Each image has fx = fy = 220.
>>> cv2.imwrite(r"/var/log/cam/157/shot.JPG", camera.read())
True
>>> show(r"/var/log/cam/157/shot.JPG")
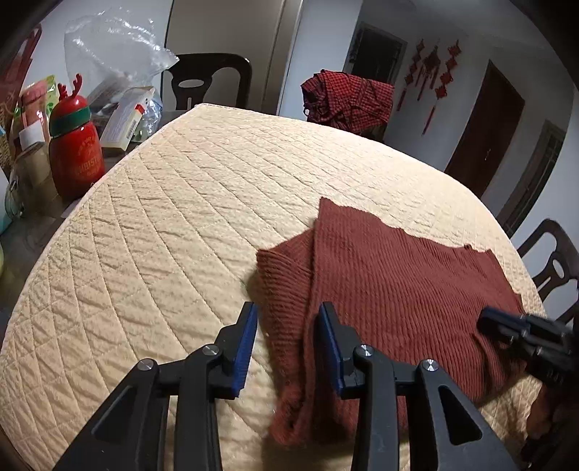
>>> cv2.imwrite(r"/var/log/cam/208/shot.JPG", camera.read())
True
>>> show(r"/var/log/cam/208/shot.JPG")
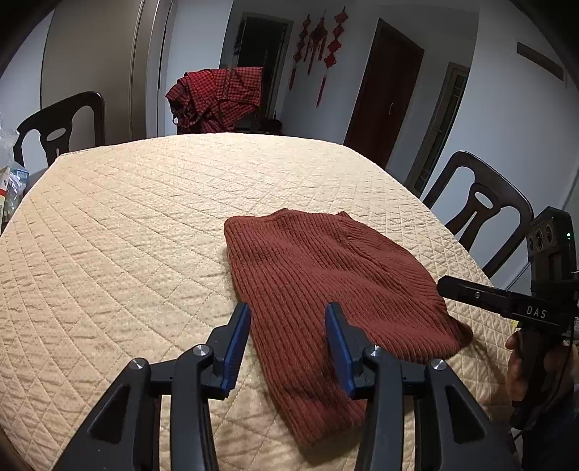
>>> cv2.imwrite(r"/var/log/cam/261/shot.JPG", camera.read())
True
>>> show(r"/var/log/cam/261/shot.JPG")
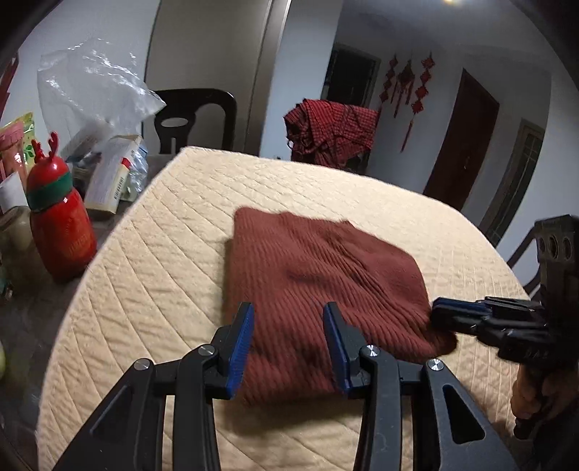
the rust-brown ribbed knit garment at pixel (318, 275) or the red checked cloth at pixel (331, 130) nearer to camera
rust-brown ribbed knit garment
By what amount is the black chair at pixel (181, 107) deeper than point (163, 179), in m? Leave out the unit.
0.236
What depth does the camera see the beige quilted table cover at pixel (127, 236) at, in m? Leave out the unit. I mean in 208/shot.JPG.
0.214
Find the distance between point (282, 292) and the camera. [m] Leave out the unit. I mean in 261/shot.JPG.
0.165
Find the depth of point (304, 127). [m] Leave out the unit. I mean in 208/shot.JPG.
2.695
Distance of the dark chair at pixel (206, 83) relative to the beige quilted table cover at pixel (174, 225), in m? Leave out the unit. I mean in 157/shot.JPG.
0.698
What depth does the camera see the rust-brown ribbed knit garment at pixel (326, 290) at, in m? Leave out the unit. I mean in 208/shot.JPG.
0.165
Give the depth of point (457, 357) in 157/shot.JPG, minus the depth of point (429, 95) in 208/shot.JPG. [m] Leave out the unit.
-1.796
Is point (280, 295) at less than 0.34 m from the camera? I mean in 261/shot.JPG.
Yes
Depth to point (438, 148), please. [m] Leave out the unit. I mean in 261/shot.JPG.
1.926
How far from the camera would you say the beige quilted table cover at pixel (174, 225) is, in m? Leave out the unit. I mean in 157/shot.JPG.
0.183
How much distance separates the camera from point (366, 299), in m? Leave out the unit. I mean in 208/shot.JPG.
0.167
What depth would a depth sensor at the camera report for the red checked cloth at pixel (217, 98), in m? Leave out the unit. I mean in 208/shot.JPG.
0.884
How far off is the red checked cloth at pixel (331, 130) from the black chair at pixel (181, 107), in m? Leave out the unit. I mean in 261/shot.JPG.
0.741
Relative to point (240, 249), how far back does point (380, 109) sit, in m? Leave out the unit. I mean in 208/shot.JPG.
1.966
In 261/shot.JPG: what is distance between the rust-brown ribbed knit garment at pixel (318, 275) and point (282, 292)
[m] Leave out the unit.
0.036
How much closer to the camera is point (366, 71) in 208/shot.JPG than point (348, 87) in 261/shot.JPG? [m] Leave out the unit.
1.091
